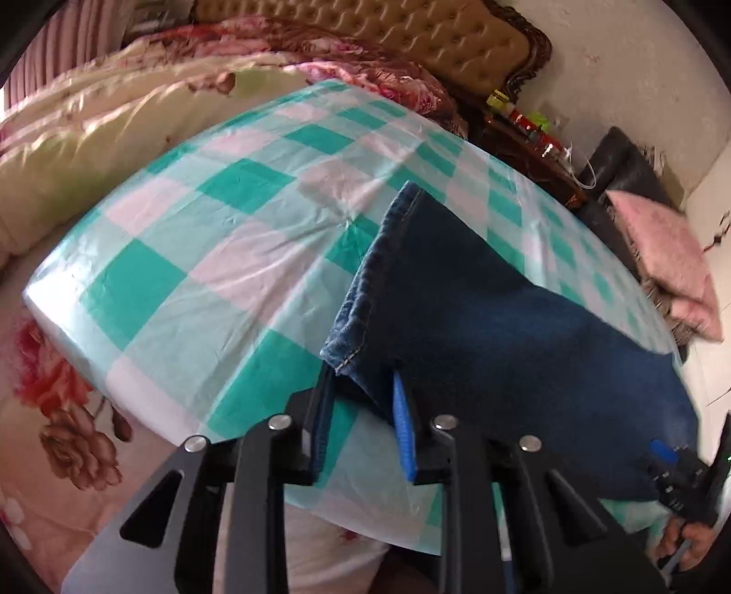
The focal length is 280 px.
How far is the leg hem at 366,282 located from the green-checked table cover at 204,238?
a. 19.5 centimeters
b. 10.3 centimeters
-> b. 10.3 centimeters
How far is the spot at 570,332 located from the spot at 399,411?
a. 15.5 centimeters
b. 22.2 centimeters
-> b. 22.2 centimeters
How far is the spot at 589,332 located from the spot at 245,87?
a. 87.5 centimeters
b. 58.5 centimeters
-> b. 58.5 centimeters
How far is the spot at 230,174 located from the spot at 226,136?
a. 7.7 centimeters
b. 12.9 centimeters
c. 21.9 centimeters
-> a. 7.7 centimeters
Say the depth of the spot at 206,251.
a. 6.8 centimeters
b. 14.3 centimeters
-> b. 14.3 centimeters
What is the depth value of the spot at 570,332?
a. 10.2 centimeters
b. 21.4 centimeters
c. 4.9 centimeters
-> b. 21.4 centimeters
